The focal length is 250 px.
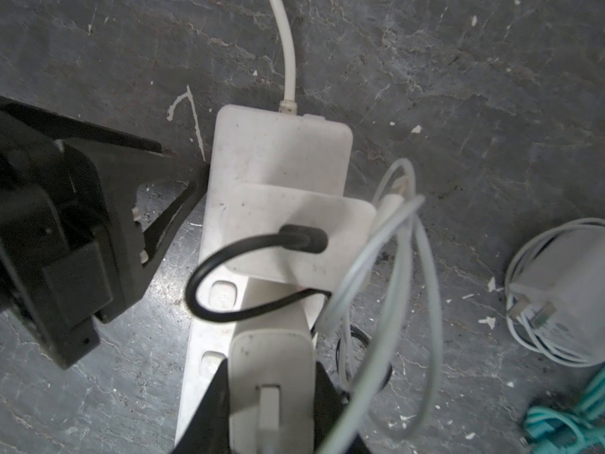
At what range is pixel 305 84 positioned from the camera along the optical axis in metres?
0.169

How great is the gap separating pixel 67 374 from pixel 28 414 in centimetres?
4.8

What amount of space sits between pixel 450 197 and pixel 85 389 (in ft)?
0.973

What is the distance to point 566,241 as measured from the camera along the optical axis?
0.561ft

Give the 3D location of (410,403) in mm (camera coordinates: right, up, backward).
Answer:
(77, -120, -194)

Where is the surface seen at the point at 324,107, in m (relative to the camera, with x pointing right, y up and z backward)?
(0.013, 0.075, -0.172)

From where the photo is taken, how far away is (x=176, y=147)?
0.546ft

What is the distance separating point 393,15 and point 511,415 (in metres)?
0.269

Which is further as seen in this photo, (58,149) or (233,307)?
(233,307)

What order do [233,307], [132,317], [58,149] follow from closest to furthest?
[58,149]
[233,307]
[132,317]

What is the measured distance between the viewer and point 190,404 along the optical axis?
0.151 m

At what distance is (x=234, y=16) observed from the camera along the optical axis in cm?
16.2

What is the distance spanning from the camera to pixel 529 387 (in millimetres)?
199

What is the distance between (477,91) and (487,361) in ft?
0.565

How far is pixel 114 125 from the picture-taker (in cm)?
16.2

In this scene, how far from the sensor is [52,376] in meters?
0.174

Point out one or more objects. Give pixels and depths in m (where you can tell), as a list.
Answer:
- seated adapter (304, 232)
- pale cable (398, 255)
- plug (270, 354): 0.074 m

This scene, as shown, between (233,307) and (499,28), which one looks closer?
(233,307)
